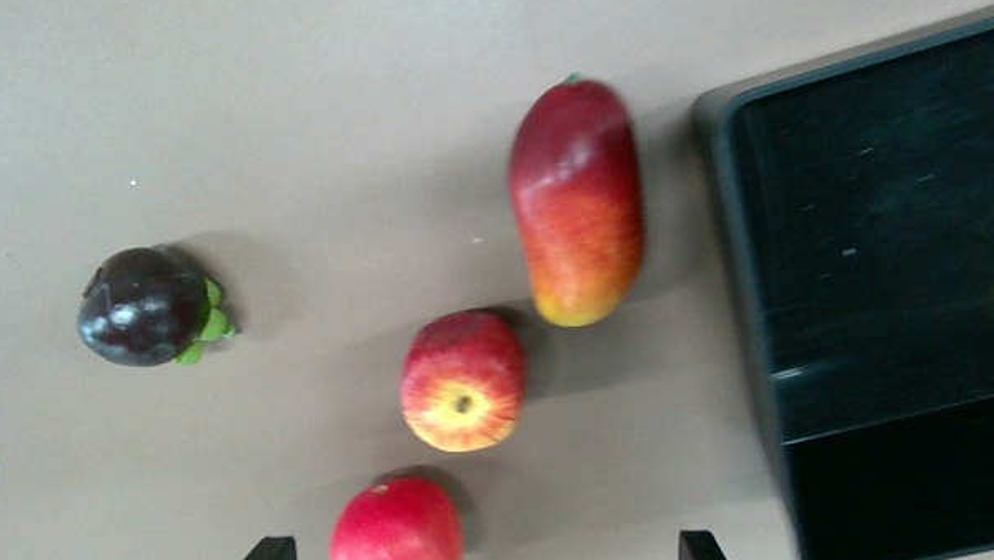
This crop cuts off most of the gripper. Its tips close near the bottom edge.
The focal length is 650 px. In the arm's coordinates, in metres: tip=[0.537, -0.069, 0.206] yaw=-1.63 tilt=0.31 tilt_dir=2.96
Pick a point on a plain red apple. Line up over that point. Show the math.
Plain red apple: pixel (395, 542)
Where the gripper would land: (527, 268)
Offset right in the image ≈ -0.075 m
Offset up in the image ≈ -0.142 m
Image right, in the arm's axes = (cos(yaw), sin(yaw)) = (cos(-1.63), sin(-1.63)) = (-0.059, -0.998)
Image up, in the arm's axes = (-sin(yaw), cos(yaw)) = (0.998, -0.059)
Move = offset right * image right + offset up * image up = -0.075 * (-0.059, -0.998) + (-0.142) * (0.998, -0.059) = (-0.137, 0.083) m
Target = tip + move = (0.537, -0.069) + (-0.137, 0.083) = (0.400, 0.014) m
Distance to move = sqrt((-0.137)^2 + 0.083^2) = 0.160 m
Lined up to begin with (within 0.02 m)? 0.160 >= 0.02, so no
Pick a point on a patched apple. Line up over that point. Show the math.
Patched apple: pixel (463, 380)
Where the gripper would land: (527, 268)
Offset right in the image ≈ -0.030 m
Offset up in the image ≈ -0.037 m
Image right, in the arm's axes = (cos(yaw), sin(yaw)) = (cos(-1.63), sin(-1.63)) = (-0.059, -0.998)
Image up, in the arm's axes = (-sin(yaw), cos(yaw)) = (0.998, -0.059)
Move = offset right * image right + offset up * image up = -0.030 * (-0.059, -0.998) + (-0.037) * (0.998, -0.059) = (-0.035, 0.032) m
Target = tip + move = (0.537, -0.069) + (-0.035, 0.032) = (0.502, -0.037) m
Distance to move = sqrt((-0.035)^2 + 0.032^2) = 0.047 m
Lined up to begin with (within 0.02 m)? 0.047 >= 0.02, so no
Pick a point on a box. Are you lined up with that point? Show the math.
Box: pixel (903, 297)
Where the gripper would land: (527, 268)
Offset right in the image ≈ 0.212 m
Offset up in the image ≈ -0.020 m
Image right, in the arm's axes = (cos(yaw), sin(yaw)) = (cos(-1.63), sin(-1.63)) = (-0.059, -0.998)
Image up, in the arm's axes = (-sin(yaw), cos(yaw)) = (0.998, -0.059)
Move = offset right * image right + offset up * image up = 0.212 * (-0.059, -0.998) + (-0.020) * (0.998, -0.059) = (-0.032, -0.210) m
Target = tip + move = (0.537, -0.069) + (-0.032, -0.210) = (0.505, -0.279) m
Distance to move = sqrt((-0.032)^2 + (-0.210)^2) = 0.212 m
Lined up (within 0.02 m)? 0.212 >= 0.02, so no
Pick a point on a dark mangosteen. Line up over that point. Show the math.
Dark mangosteen: pixel (147, 307)
Where the gripper would land: (527, 268)
Offset right in the image ≈ -0.189 m
Offset up in the image ≈ -0.002 m
Image right, in the arm's axes = (cos(yaw), sin(yaw)) = (cos(-1.63), sin(-1.63)) = (-0.059, -0.998)
Image up, in the arm's axes = (-sin(yaw), cos(yaw)) = (0.998, -0.059)
Move = offset right * image right + offset up * image up = -0.189 * (-0.059, -0.998) + (-0.002) * (0.998, -0.059) = (0.009, 0.189) m
Target = tip + move = (0.537, -0.069) + (0.009, 0.189) = (0.546, 0.120) m
Distance to move = sqrt(0.009^2 + 0.189^2) = 0.189 m
Lined up to begin with (within 0.02 m)? 0.189 >= 0.02, so no
